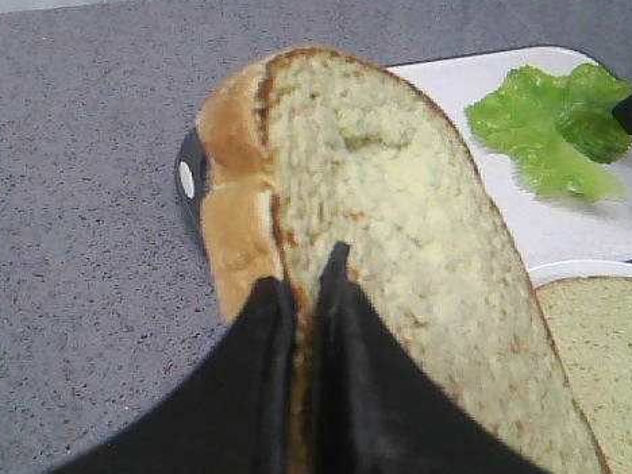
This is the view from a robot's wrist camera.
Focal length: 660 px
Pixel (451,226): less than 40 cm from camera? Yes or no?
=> Yes
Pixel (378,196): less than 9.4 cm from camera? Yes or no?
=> No
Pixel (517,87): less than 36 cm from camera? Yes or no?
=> No
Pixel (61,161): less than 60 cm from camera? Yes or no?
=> Yes
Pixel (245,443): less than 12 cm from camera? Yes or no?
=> Yes
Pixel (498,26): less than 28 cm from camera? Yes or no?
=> No
